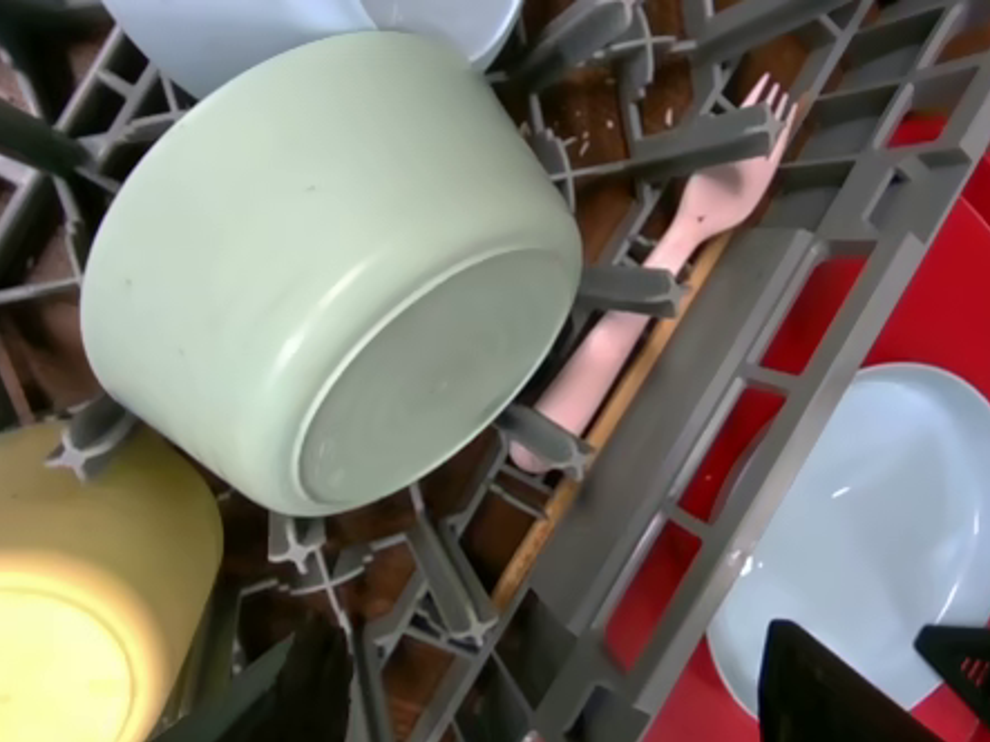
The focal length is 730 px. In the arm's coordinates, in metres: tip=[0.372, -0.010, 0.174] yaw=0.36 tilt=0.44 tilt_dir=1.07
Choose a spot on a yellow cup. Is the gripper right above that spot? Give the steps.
Yellow cup: at (21, 617)
Spot straight below the gripper: (420, 467)
Error right in the image ≈ -0.080 m
Error up in the image ≈ -0.013 m
Image right, in the arm's axes = (cos(yaw), sin(yaw)) = (cos(0.36), sin(0.36)) = (0.936, 0.352)
Image up, in the arm's axes = (-sin(yaw), cos(yaw)) = (-0.352, 0.936)
Move = error right × image right + error up × image up = -0.080 × (0.936, 0.352) + (-0.013) × (-0.352, 0.936) = (-0.070, -0.040) m
New position = tip + move = (0.372, -0.010) + (-0.070, -0.040) = (0.302, -0.050) m
Distance to move = √((-0.070)² + (-0.040)²) = 0.081 m
Lined up (within 0.02 m)? 0.081 ≥ 0.02, so no
